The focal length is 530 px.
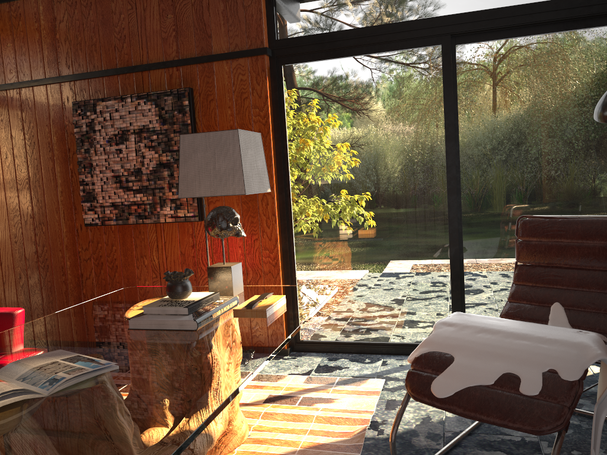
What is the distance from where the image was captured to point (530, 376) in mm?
1699

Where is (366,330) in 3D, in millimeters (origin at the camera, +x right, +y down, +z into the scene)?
(405, 660, 3373)

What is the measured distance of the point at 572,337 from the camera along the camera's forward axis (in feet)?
5.87

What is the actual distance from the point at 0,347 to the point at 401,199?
225 cm

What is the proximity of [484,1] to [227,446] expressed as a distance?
2.70 m

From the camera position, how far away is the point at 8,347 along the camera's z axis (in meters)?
1.79

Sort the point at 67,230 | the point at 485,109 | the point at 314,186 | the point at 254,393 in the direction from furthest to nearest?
1. the point at 67,230
2. the point at 314,186
3. the point at 485,109
4. the point at 254,393

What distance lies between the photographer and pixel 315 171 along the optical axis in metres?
3.36

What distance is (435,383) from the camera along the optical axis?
185 centimetres

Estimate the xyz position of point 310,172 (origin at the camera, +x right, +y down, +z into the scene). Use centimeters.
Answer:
(5, -35, 336)

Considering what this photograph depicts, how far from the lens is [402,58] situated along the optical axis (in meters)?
3.14

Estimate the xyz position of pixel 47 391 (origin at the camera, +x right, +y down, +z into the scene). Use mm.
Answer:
(-657, 421, 1346)

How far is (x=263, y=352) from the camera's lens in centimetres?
157

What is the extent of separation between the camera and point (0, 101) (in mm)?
3870

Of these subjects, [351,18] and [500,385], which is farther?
[351,18]

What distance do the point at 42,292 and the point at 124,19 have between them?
2.07 metres

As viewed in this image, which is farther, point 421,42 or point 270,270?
point 270,270

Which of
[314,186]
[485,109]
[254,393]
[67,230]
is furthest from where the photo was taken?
[67,230]

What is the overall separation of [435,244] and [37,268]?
290 cm

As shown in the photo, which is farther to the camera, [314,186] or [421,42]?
[314,186]

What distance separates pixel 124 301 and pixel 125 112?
1610 millimetres

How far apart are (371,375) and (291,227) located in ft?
3.48

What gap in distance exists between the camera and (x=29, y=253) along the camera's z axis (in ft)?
12.9
